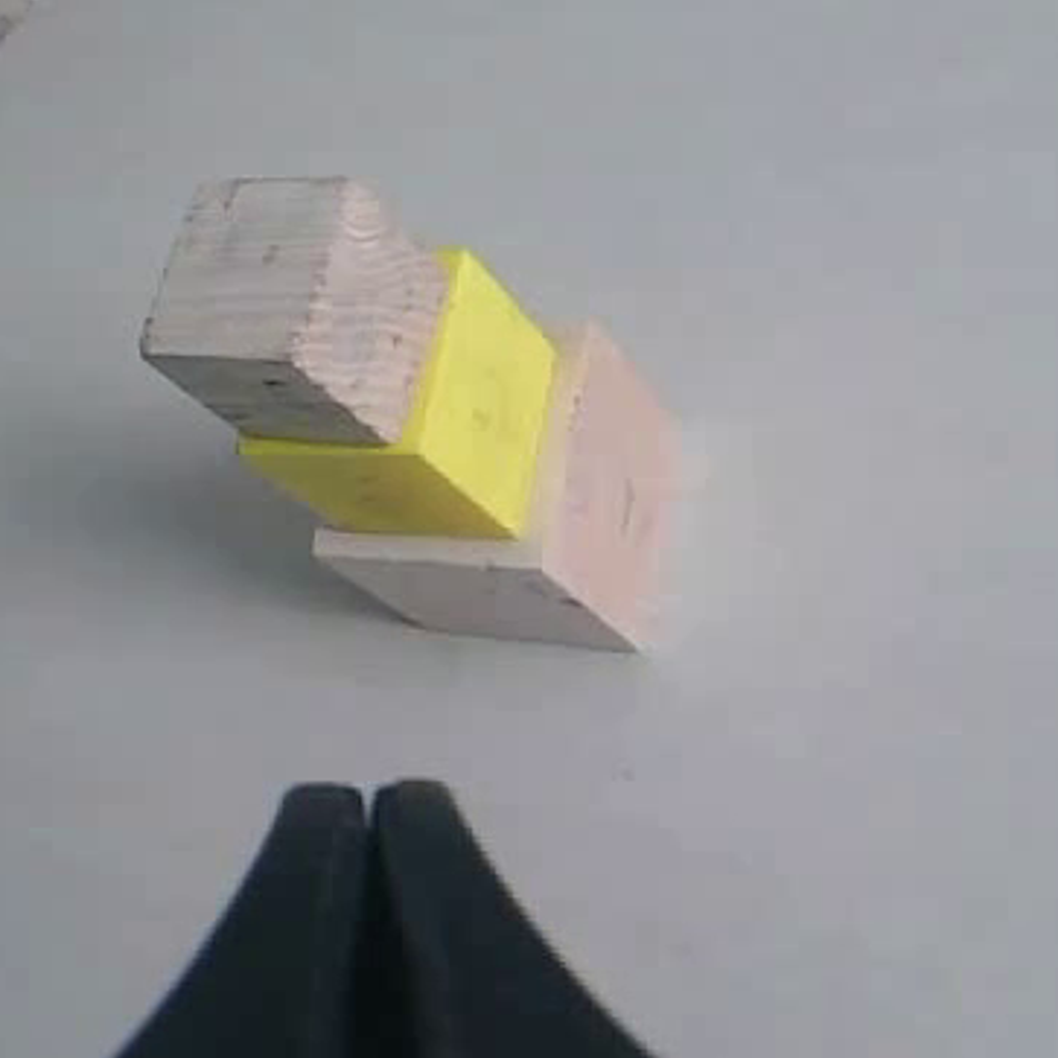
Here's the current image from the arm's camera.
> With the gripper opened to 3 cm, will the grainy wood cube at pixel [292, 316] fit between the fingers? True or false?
False
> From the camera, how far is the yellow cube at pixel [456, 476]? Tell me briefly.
Roughly 37 cm.
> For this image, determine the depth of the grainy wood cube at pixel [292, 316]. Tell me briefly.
I'd estimate 33 cm.
